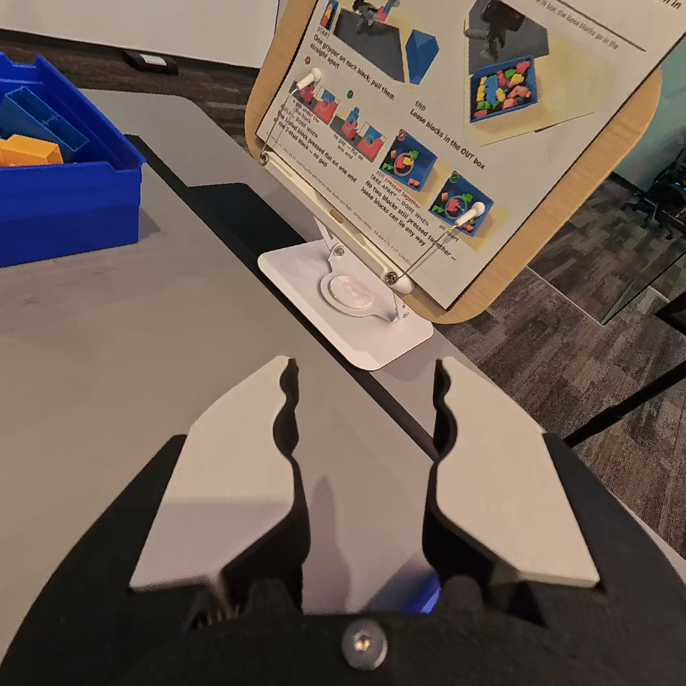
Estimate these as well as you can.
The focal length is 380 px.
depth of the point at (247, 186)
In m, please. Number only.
0.644
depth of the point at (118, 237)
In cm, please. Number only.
45.8
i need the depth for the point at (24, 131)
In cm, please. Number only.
43.9
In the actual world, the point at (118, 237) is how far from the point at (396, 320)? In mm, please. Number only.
340
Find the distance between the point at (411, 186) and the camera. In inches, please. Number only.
13.6
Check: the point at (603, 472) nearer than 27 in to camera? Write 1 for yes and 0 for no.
0
